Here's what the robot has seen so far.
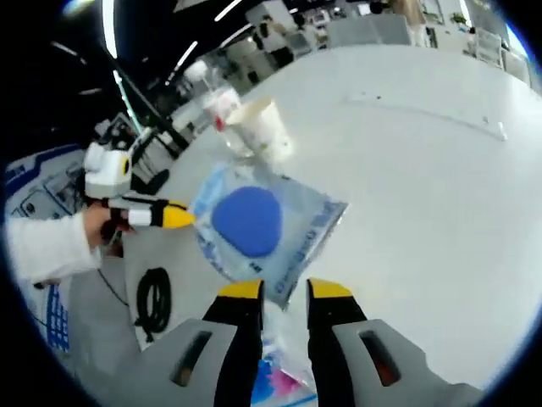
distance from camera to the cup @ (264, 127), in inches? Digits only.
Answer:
7.9
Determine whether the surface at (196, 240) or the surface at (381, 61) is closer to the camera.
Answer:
surface at (196, 240)
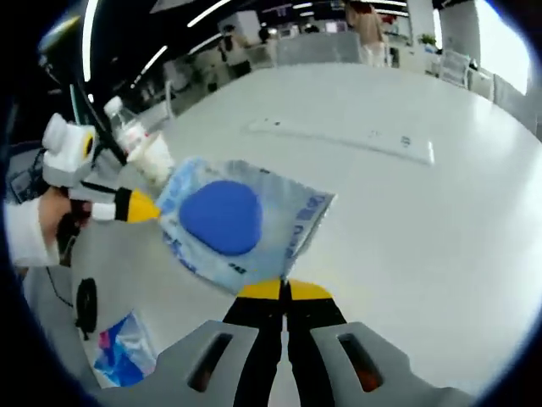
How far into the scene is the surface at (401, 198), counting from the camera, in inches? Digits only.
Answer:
5.6
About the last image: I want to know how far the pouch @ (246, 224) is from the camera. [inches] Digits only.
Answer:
6.3
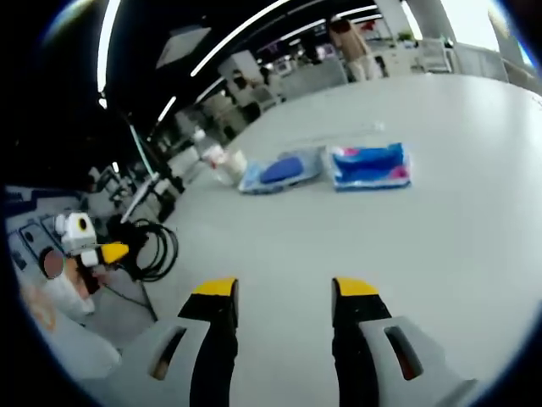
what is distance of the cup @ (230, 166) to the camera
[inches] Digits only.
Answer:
16.9
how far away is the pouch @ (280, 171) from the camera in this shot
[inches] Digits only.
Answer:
15.4
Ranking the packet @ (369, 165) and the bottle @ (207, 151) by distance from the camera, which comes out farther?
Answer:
bottle
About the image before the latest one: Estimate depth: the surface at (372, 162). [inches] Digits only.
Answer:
7.1
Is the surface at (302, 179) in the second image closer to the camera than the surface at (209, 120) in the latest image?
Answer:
yes
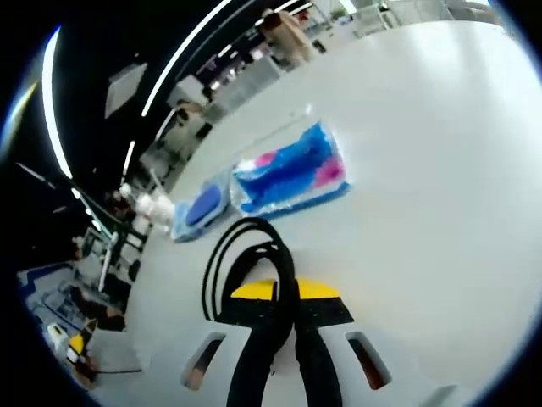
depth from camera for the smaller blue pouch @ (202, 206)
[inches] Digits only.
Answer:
12.4
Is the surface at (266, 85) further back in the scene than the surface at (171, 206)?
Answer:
yes
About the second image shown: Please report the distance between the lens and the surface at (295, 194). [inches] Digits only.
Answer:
6.5
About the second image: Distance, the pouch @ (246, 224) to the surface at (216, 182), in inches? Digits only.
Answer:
3.1
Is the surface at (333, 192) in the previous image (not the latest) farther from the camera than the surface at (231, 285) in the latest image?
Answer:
yes
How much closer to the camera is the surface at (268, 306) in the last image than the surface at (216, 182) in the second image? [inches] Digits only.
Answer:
5.0
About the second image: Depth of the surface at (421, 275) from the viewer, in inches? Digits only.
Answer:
3.8
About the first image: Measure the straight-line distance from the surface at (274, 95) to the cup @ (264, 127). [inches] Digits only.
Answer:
12.3
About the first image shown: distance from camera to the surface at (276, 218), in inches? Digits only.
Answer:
6.9
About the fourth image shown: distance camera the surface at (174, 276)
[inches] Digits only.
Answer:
10.4
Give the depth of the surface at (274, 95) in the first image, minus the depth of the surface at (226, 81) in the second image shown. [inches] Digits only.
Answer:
-116.9
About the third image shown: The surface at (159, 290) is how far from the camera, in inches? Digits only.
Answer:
12.4
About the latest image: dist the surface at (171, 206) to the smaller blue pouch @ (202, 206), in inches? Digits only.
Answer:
4.3
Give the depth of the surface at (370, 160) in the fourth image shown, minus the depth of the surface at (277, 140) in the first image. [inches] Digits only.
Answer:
-2.6
